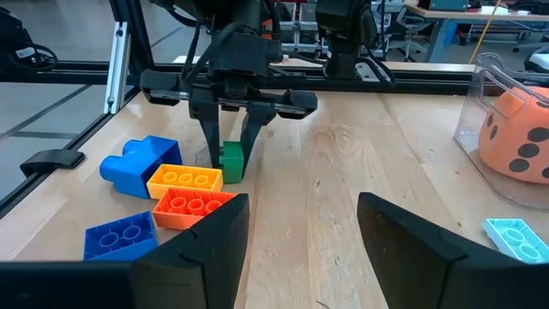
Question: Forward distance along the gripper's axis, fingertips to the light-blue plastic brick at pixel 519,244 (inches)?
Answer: ~4 inches

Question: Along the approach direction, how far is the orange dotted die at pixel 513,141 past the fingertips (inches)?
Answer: ~7 inches

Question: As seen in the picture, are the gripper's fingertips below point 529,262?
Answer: No

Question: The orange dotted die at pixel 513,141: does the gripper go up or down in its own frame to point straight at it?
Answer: Down

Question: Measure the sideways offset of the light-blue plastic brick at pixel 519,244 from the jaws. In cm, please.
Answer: 19 centimetres to the right

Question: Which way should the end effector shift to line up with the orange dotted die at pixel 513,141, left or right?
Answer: Right

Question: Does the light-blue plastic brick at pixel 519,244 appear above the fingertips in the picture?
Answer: No

